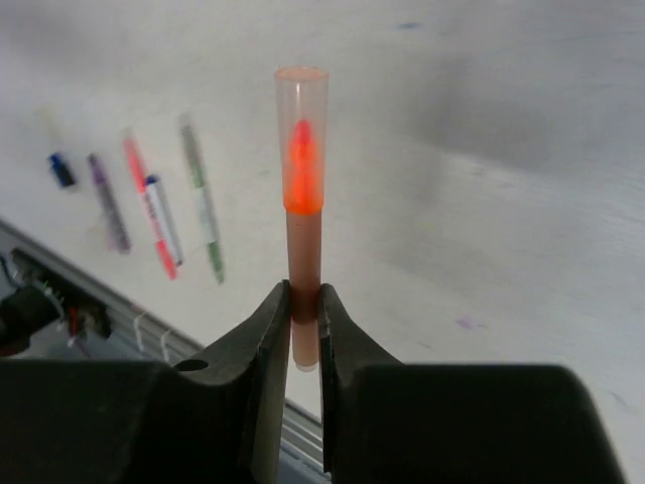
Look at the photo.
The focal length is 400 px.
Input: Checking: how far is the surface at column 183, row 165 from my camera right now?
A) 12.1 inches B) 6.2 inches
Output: A
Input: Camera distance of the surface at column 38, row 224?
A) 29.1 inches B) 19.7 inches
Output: B
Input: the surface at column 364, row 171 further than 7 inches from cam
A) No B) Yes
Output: B
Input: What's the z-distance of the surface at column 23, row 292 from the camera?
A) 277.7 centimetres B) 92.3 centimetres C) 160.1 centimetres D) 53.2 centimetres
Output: D
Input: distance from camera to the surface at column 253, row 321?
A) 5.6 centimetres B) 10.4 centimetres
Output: B
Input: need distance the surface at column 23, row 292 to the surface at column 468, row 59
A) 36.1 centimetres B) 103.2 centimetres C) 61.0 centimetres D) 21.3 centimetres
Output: C
